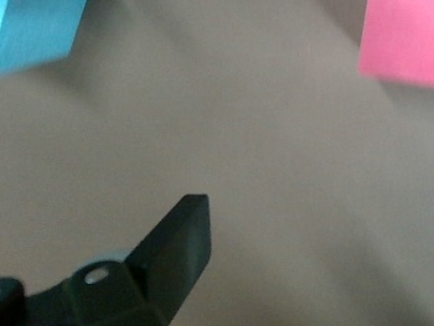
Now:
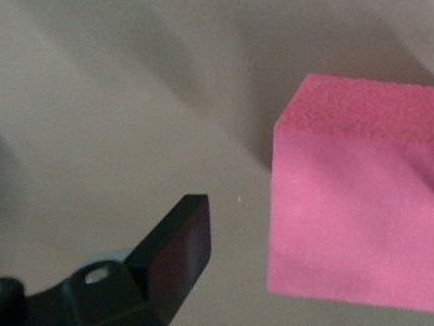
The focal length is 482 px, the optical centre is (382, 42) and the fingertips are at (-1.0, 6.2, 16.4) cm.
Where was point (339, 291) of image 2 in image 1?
[412, 73]
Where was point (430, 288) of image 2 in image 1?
out of view
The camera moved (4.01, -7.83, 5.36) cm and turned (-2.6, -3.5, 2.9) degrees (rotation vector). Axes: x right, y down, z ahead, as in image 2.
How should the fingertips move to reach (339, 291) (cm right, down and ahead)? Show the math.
Same point in image 1: (412, 73)
Lens distortion: small
Corrected for the turn = (412, 73) rotated by (2.6, 3.5, -2.9) degrees = (443, 49)
Parallax in y = 49 − 291 = -242 px
Pixels from centre = 49 − 42 = 7 px
Depth = (focal length × move down − pixels from centre × move ahead) / parallax = (482 × (-7.83) − 7 × 5.36) / (-242) = (-3774.06 − 37.52) / (-242) = -3811.58 / (-242) = 15.8 cm
Right of the camera = (x − centre x) × depth / focal length = (339 − 382) × 15.8 / 482 = -1.4 cm
Down from the camera = (y − centre y) × depth / focal length = (291 − 42) × 15.8 / 482 = 8.2 cm
Offset = (right, down, depth) − fingertips = (-1.4, 8.2, 15.8) − (-1.0, 6.2, 16.4) = (-0.4, 2.0, -0.6) cm
If I closed now, would that point be between the fingertips? no
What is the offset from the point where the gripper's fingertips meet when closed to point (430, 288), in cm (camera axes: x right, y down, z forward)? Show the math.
Same point in image 1: out of view, so can't triangulate
Estimated depth ≈ 15.4 cm
Right of the camera = (x − centre x) × depth / focal length = (430 − 382) × 15.4 / 482 = 1.5 cm
Down from the camera = (y − centre y) × depth / focal length = (288 − 42) × 15.4 / 482 = 7.9 cm
Offset = (right, down, depth) − fingertips = (1.5, 7.9, 15.4) − (-1.0, 6.2, 16.4) = (2.5, 1.7, -1.0) cm
If I closed now, would that point be between the fingertips? maybe
